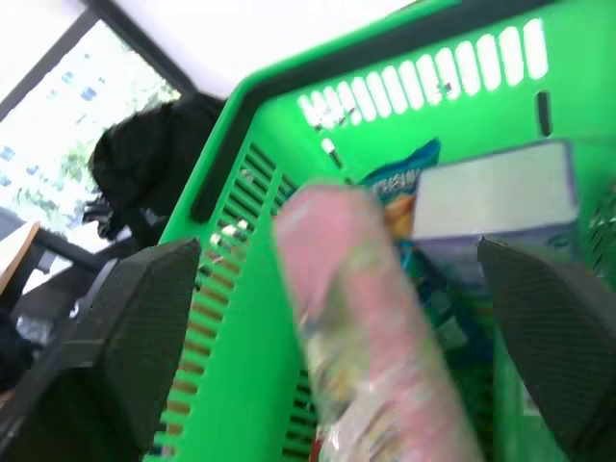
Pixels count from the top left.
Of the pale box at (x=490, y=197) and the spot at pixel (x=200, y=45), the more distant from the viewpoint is the spot at pixel (x=200, y=45).
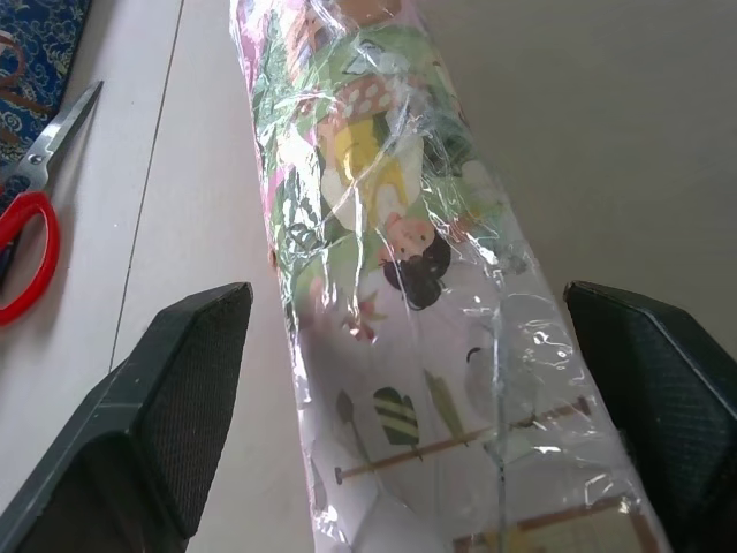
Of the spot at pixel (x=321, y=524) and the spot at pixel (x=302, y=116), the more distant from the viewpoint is the spot at pixel (x=302, y=116).
